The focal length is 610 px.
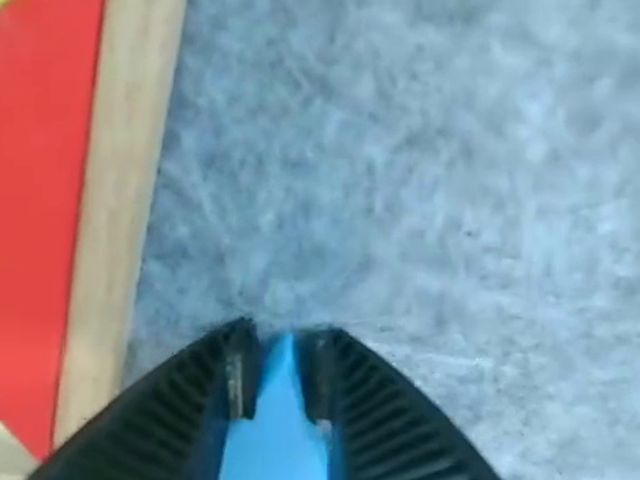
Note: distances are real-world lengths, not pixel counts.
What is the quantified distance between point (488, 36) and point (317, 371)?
64 millimetres

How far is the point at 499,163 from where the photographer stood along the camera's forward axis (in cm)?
10.8

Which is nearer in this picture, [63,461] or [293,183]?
[63,461]

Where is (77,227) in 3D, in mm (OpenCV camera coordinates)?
(-41, -2, 103)

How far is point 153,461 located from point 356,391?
0.034 m

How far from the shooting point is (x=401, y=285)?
0.118 m

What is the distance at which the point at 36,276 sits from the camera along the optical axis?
0.349 feet

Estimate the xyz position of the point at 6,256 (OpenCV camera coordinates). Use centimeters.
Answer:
(-5.4, 0.3, 10.4)

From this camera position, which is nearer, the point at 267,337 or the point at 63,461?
the point at 63,461

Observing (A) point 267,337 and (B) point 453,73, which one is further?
(A) point 267,337

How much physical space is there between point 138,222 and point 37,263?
1.9cm

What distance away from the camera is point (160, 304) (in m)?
0.120

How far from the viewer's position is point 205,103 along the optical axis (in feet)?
0.340

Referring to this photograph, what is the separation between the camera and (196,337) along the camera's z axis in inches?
4.86

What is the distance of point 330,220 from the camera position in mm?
112

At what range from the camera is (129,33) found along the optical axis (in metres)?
0.091
